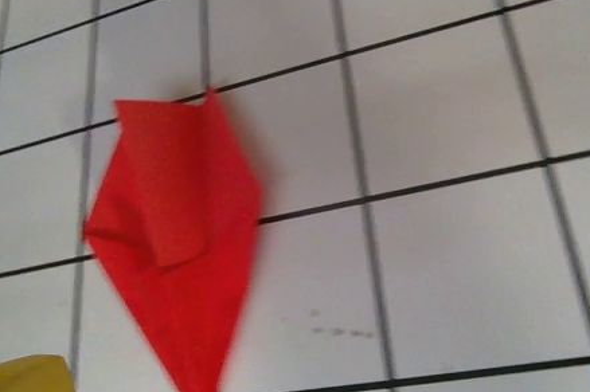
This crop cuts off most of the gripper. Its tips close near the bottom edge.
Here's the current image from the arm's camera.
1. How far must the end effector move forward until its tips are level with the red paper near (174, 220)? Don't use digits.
Two hundred millimetres
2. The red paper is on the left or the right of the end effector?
Left
